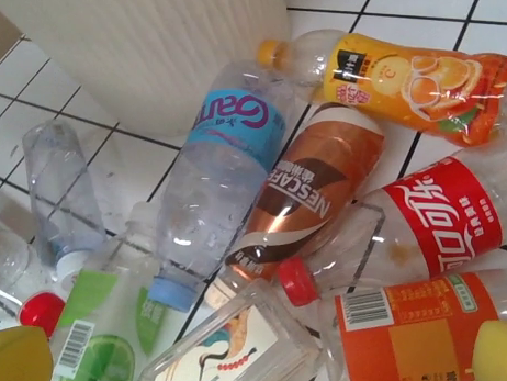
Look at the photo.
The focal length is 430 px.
Operator: gripper left or right of the crane label near (229, 363)?
(a) right
(b) left
Robot: a
Operator: In image terms, is the needed movement of the orange-labelled bottle near (416, 335) to the left or to the right to align it with the gripper?
(a) left
(b) right
Robot: a
